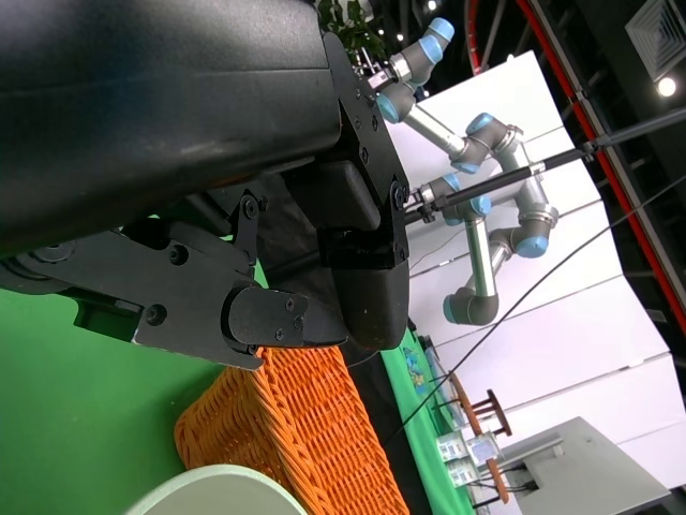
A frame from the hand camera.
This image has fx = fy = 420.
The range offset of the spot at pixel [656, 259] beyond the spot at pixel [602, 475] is 2.44 m.
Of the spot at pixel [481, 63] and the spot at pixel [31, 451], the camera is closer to the spot at pixel [31, 451].
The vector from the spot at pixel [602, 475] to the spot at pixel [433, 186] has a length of 1.02 m.
